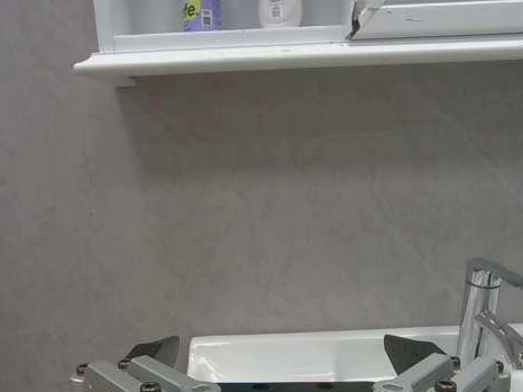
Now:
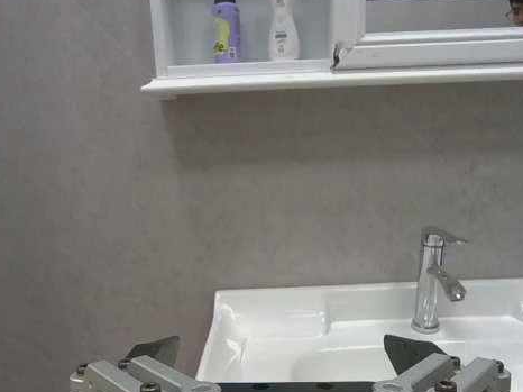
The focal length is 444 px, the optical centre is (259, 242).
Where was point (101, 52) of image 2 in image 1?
[33, 20]
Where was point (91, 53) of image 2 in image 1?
[19, 21]
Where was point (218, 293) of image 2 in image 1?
[194, 341]
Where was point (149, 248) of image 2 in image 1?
[104, 282]
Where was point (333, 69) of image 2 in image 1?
[350, 39]
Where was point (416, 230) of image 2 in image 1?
[457, 261]
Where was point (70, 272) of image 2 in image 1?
[2, 311]
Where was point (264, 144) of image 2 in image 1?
[254, 145]
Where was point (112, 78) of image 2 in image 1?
[49, 55]
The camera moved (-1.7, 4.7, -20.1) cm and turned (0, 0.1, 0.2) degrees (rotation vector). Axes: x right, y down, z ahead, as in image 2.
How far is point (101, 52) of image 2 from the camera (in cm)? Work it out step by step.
In image 1: (33, 20)
Lens distortion: small
Without the rotation = (33, 20) rotated by (0, -0.1, -0.2) degrees = (31, 21)
Shift in x = 31 - 101 = -70 px
Pixels from centre = 31 - 259 = -228 px
Depth = (focal length * move right - pixels from centre * move ahead) / shift = (444 * (-1.7) - (-228) * (-20.1)) / (-70) = (-754.8 - 4582.8) / (-70) = -5337.6 / (-70) = 76.3 cm
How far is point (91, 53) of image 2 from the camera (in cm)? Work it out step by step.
In image 1: (19, 21)
Lens distortion: small
Without the rotation = (19, 21) rotated by (0, -0.1, -0.2) degrees = (17, 22)
Shift in x = 17 - 91 = -74 px
Pixels from centre = 17 - 259 = -242 px
Depth = (focal length * move right - pixels from centre * move ahead) / shift = (444 * (-1.7) - (-242) * (-20.1)) / (-74) = (-754.8 - 4864.2) / (-74) = -5619 / (-74) = 75.9 cm
